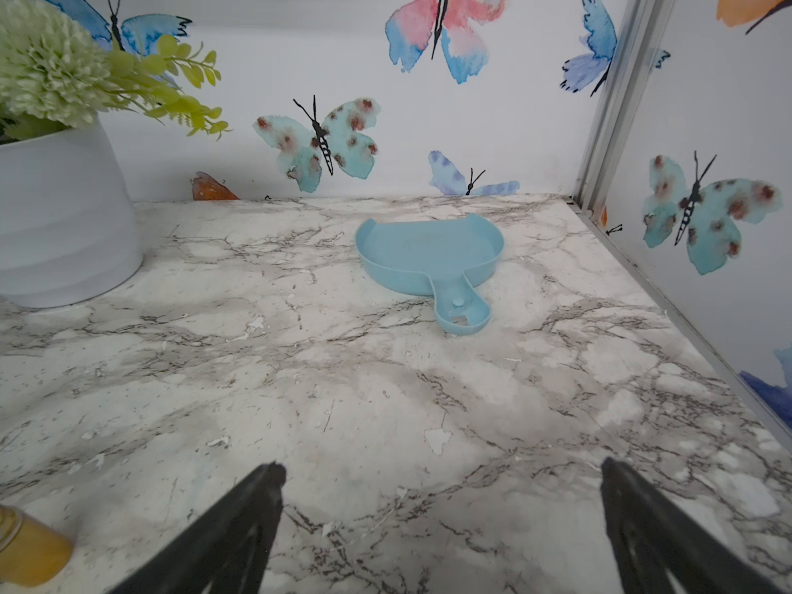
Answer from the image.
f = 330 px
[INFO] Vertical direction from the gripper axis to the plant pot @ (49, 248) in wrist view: up
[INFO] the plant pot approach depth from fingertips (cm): 15.6
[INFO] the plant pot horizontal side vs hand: left
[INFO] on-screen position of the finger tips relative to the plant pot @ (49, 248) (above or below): below
